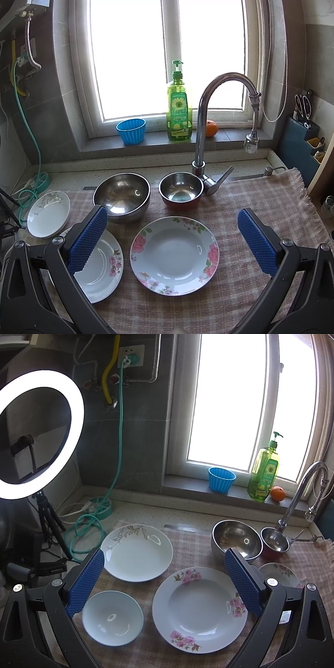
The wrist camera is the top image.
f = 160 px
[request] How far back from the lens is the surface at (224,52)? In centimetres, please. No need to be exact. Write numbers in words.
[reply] fifty centimetres
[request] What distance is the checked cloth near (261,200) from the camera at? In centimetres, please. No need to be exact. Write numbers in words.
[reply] thirty-nine centimetres
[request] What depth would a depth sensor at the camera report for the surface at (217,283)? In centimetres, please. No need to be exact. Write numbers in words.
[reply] twenty-four centimetres
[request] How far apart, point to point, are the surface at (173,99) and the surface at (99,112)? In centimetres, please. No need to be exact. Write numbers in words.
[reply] thirty-three centimetres
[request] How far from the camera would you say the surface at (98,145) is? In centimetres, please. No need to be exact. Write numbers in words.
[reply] sixty centimetres
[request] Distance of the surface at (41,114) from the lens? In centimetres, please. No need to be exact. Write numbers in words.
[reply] forty-five centimetres
